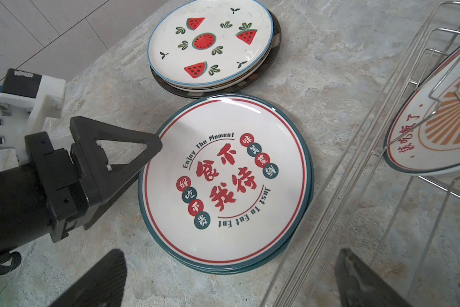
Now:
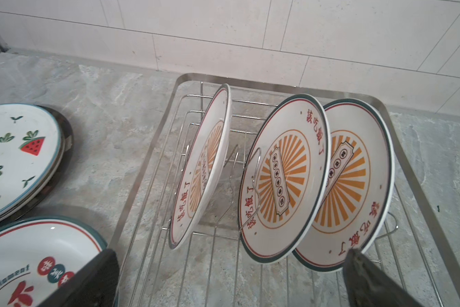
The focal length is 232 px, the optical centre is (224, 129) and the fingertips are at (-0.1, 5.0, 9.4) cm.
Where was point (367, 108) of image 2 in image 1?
out of view
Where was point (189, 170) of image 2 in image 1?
[419, 102]
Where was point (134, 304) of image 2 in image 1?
[319, 212]
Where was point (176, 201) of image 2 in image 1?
[391, 131]
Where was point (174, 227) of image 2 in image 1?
[395, 155]
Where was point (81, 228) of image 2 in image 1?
[283, 120]
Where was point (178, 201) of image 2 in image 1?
[394, 132]
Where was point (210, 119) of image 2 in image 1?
out of view
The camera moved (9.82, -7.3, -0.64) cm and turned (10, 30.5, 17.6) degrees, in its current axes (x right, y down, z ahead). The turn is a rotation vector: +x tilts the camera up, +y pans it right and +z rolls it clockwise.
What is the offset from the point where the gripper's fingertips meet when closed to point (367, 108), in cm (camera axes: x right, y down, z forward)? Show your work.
Same point in image 1: out of view, so can't triangulate
Depth by eye ≈ 23.4 cm
Right of the camera = (x - centre x) · depth / focal length = (367 - 224) · 23.4 / 232 = 14.4 cm
Down from the camera = (y - centre y) · depth / focal length = (108 - 129) · 23.4 / 232 = -2.1 cm
From the fingertips = (right, down, depth) - fingertips = (14.4, -2.1, 23.4) - (-0.1, 5.0, 9.4) = (14.5, -7.1, 14.0) cm
Between the fingers? no
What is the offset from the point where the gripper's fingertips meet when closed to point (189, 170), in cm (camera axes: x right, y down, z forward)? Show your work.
Same point in image 1: (419, 102)
Lens distortion: small
With the camera's turn undone = (419, 102) rotated by (-10, -30.5, -17.6) degrees = (256, 116)
Parallax in x = 256 - 189 = 67 px
Pixels from centre = 256 - 224 = 32 px
Depth = (focal length · move right - pixels from centre · move ahead) / parallax = (232 · 9.82 - 32 · (-0.64)) / 67 = (2278.24 - (-20.48)) / 67 = 2298.72 / 67 = 34.3 cm
Right of the camera ≈ -5.2 cm
Down from the camera ≈ 5.6 cm
From the fingertips = (right, down, depth) - fingertips = (-5.2, 5.6, 34.3) - (-0.1, 5.0, 9.4) = (-5.1, 0.6, 24.9) cm
Between the fingers? no
